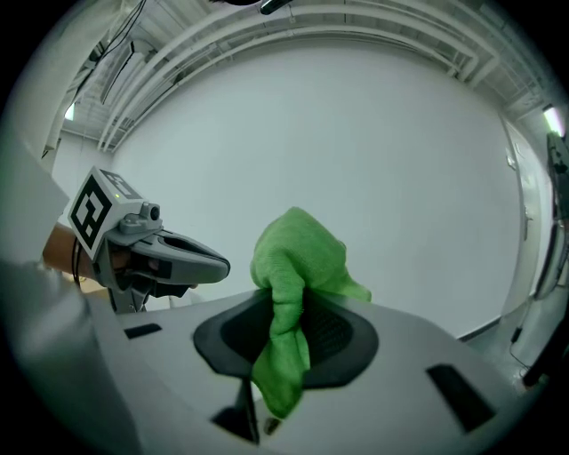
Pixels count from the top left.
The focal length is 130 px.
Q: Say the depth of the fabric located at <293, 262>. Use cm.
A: About 10.1 centimeters
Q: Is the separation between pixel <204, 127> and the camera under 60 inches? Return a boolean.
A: True
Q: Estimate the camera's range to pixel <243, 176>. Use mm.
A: About 651 millimeters
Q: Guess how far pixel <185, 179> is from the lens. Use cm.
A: About 75.5 centimeters
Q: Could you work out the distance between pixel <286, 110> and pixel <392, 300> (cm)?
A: About 110.6 centimeters
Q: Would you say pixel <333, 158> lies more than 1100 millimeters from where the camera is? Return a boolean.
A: False
